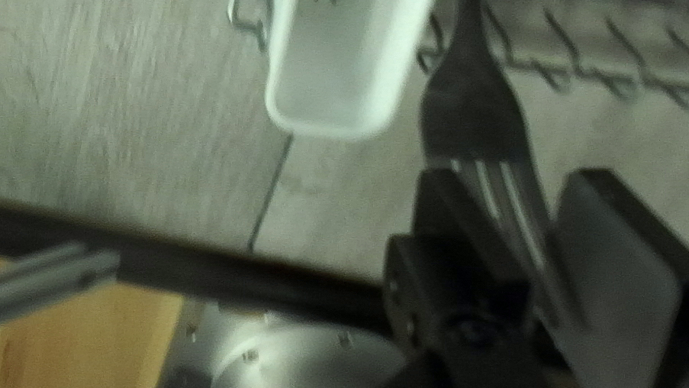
> which one is more distant the spot at [239, 92] or the fork at [477, 100]
spot at [239, 92]
> What's the distance from my viewpoint to the spot at [328, 77] (mm)? Leave out the unit.
295
> Compute the norm of the vector from the spot at [307, 120] to the fork at [477, 100]. Give it in mm. Leave out the unit.
111
> Checking: how far is the spot at [307, 120] from my camera right now (mm)? Leave out the unit.
282
